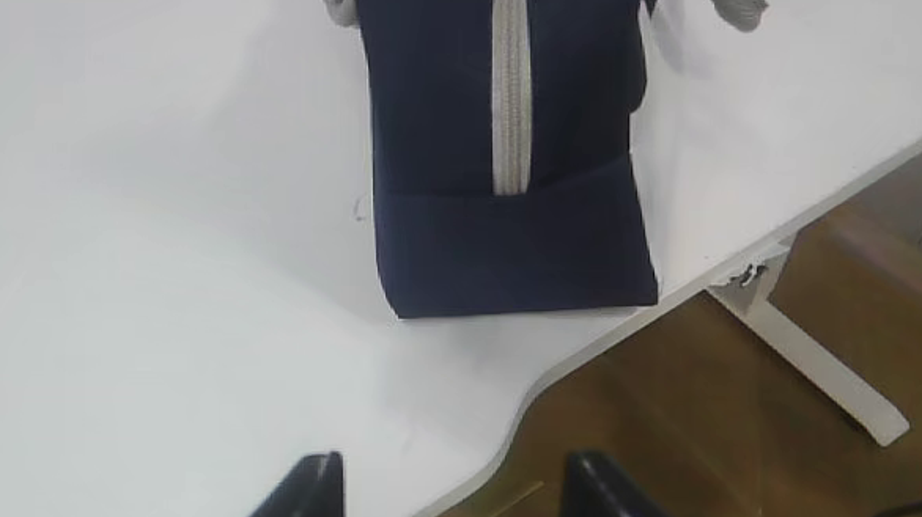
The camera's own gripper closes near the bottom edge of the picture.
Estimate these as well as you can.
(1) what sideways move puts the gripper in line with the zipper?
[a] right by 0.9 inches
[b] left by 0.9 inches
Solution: a
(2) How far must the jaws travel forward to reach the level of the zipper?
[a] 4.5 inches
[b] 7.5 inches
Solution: b
